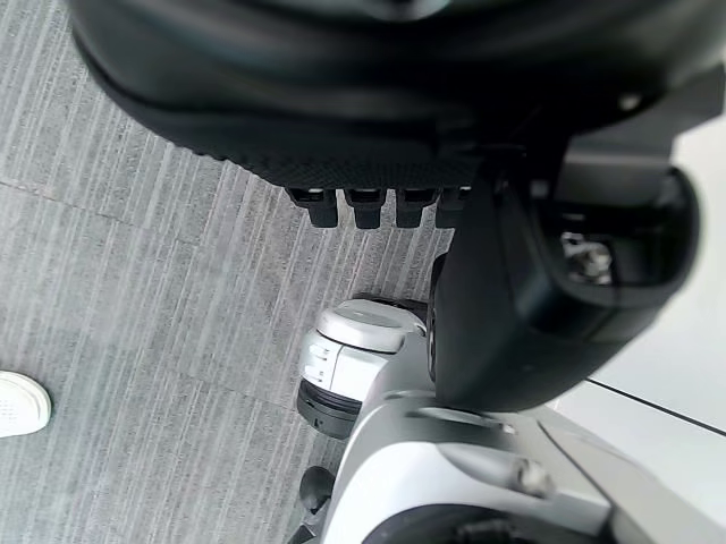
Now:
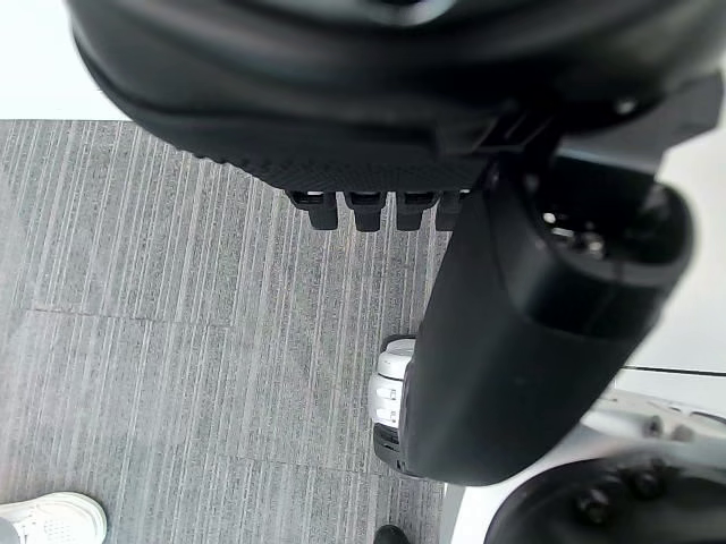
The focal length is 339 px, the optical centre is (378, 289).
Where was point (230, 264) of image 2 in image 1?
[210, 179]
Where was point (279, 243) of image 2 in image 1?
hidden
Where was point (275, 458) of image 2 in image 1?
[224, 384]
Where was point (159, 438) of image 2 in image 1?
[112, 340]
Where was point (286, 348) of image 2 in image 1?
[253, 281]
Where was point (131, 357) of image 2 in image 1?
[92, 254]
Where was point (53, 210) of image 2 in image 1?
[30, 76]
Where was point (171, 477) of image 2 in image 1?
[120, 380]
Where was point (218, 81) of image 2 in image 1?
on the gripper
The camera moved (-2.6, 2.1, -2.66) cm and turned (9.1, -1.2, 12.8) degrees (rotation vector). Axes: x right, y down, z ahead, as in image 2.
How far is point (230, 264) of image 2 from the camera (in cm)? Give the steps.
Match in image 1: (210, 179)
Lens distortion: small
With the camera's turn undone = (210, 179) rotated by (-9.1, 1.2, -12.8) degrees = (210, 273)
Disparity in x = 210 − 230 = -20 px
Pixels from centre = 210 − 378 = -168 px
Depth = (focal length × move right − pixels from centre × move ahead) ÷ disparity = (339 × (-2.6) − (-168) × (-2.66)) ÷ (-20) = (-881.4 − 446.88) ÷ (-20) = -1328.28 ÷ (-20) = 66.4 cm
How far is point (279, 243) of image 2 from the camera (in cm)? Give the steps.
Match in image 1: hidden, so can't triangulate
Depth by eye ≈ 65.7 cm
